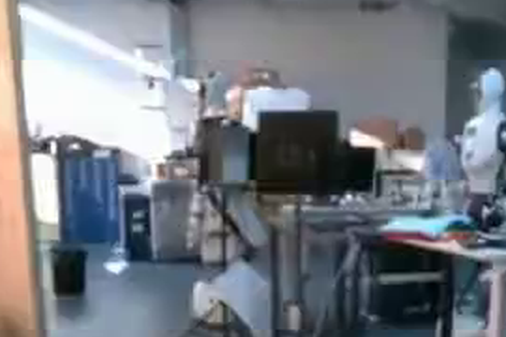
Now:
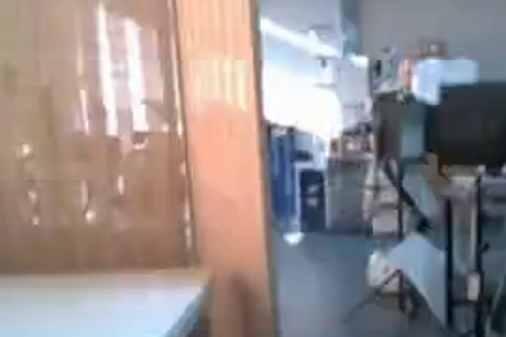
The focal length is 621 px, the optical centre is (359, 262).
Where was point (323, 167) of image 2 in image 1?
[149, 192]
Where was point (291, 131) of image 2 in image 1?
[115, 154]
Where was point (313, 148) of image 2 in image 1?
[139, 172]
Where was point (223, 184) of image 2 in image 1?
out of view
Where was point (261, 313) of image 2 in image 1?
out of view
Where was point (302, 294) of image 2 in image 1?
[120, 328]
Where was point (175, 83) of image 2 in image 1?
out of view
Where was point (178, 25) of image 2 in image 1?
out of view
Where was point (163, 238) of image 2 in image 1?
out of view
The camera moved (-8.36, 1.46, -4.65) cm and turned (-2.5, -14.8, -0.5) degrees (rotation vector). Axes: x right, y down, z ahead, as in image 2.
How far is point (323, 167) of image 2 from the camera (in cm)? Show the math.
In image 1: (149, 192)
Lens distortion: small
With the camera's turn undone = (149, 192) rotated by (2.5, 14.8, 0.5) degrees = (317, 167)
Parallax in x = 317 − 323 = -6 px, too small to triangulate
Depth by eye ≈ 713.2 cm
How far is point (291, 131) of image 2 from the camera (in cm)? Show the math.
In image 1: (115, 154)
Lens distortion: small
With the camera's turn undone = (115, 154) rotated by (2.5, 14.8, 0.5) degrees = (286, 132)
Parallax in x = 286 − 291 = -5 px, too small to triangulate
Depth by eye ≈ 738.8 cm
